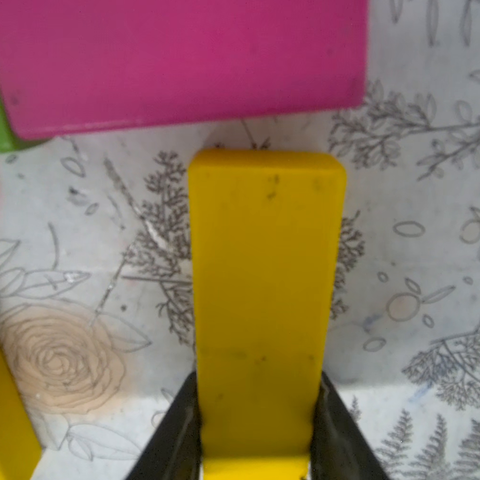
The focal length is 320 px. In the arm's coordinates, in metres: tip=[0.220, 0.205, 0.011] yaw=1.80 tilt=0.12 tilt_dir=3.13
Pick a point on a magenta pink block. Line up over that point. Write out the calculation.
Magenta pink block: at (169, 20)
Spot straight below the gripper: (258, 388)
Error right in the image ≈ -0.015 m
Error up in the image ≈ 0.088 m
Image right, in the arm's axes = (cos(yaw), sin(yaw)) = (cos(1.80), sin(1.80)) = (-0.227, 0.974)
Image up, in the arm's axes = (-sin(yaw), cos(yaw)) = (-0.974, -0.227)
Move = error right · image right + error up · image up = -0.015 · (-0.227, 0.974) + 0.088 · (-0.974, -0.227) = (-0.082, -0.035) m
New position = tip + move = (0.220, 0.205) + (-0.082, -0.035) = (0.138, 0.170) m
Length of the move = √((-0.082)² + (-0.035)²) = 0.089 m
Lined up to begin with (within 0.02 m)? 0.089 ≥ 0.02, so no
